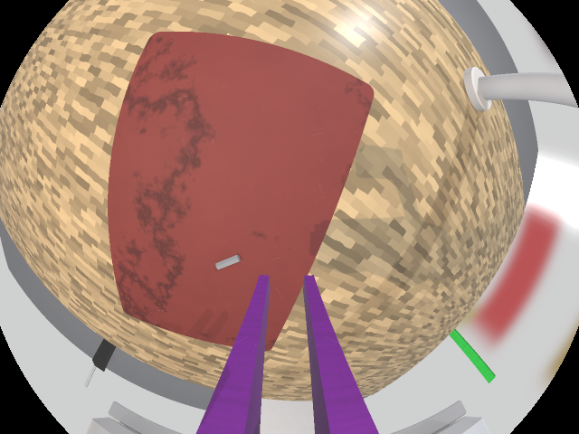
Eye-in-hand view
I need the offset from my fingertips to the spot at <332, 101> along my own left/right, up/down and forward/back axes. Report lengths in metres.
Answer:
0.050 metres right, 0.131 metres up, 0.123 metres forward
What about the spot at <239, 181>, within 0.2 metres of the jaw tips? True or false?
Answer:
true
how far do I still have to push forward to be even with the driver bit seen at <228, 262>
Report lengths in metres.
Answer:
0.102 metres
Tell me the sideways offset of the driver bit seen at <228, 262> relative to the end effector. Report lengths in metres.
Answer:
0.070 metres left
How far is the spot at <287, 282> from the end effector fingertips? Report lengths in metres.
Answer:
0.151 metres
